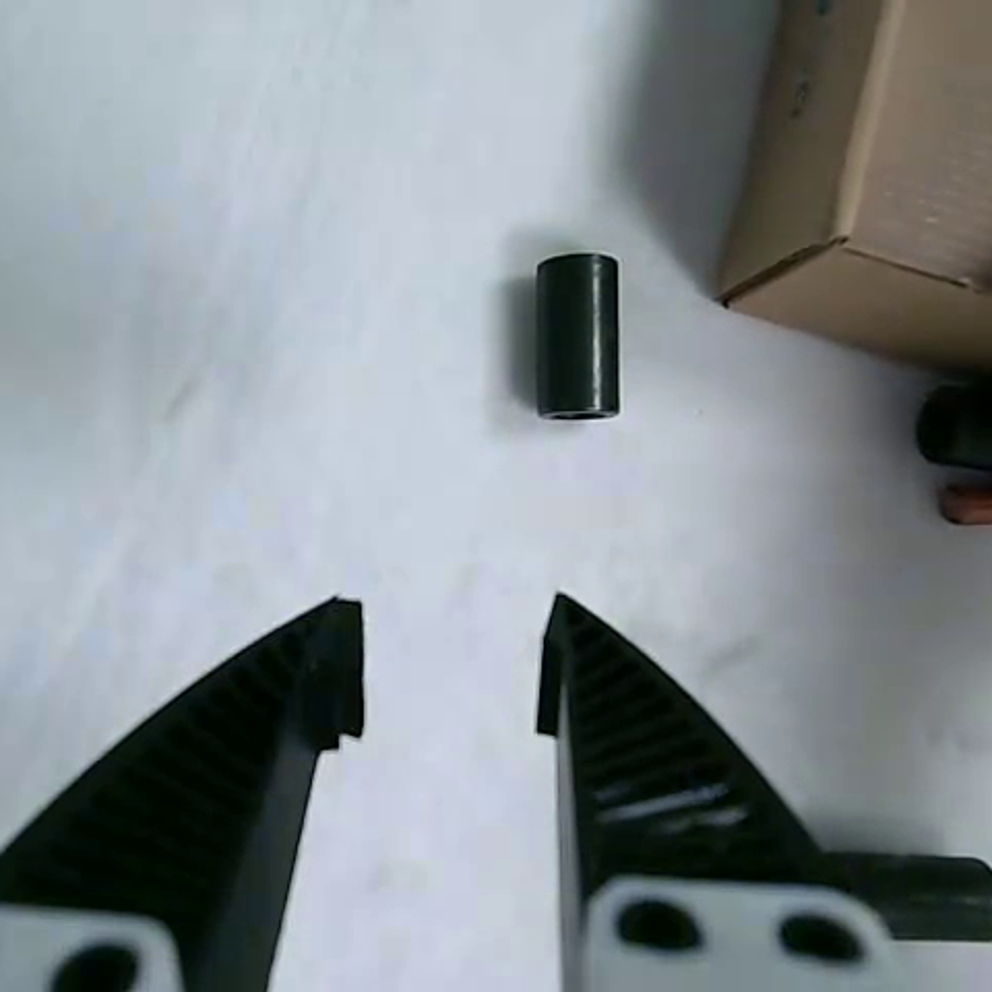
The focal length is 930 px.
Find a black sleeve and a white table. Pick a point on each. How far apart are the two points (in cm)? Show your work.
Black sleeve: at (579, 339), depth ≈ 21.1 cm
White table: at (60, 311), depth ≈ 21.7 cm
Offset in the image plane ≈ 12.0 cm
Depth offset = 21.7 − 21.1 = 0.6 cm
Total distance = √(offset in the image plane² + depth offset²) = √(12.0² + 0.6²) = 12.0 cm
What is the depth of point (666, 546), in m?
0.228
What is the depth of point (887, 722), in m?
0.229
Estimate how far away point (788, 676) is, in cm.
22.7
